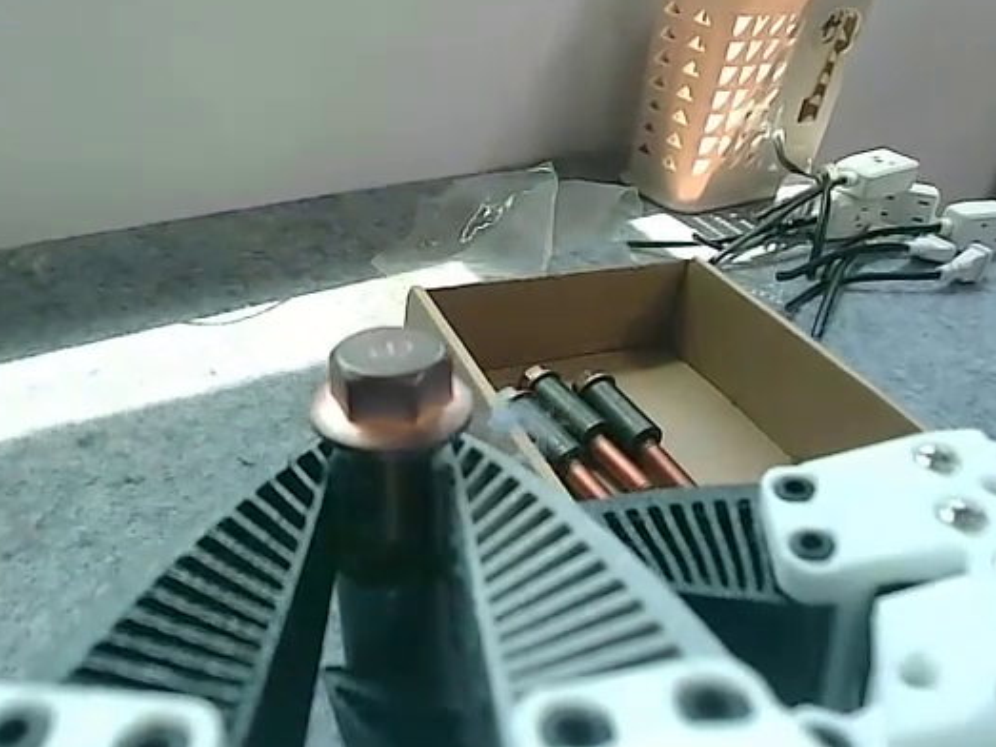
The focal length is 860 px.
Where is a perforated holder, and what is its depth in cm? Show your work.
Location: (751, 25)
Opposite edges: (647, 70), (775, 97)
Apparent size = √((775 − 647)² + (97 − 70)²) = 131 px
True size ≈ 9.2 cm
Depth = focal length × true size / apparent size = 860 × 9.2 / 131 = 60.4 cm
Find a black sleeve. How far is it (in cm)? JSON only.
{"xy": [383, 576], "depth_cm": 11.6}
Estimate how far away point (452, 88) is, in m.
0.596
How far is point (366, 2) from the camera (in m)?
0.531
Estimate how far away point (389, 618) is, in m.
0.121
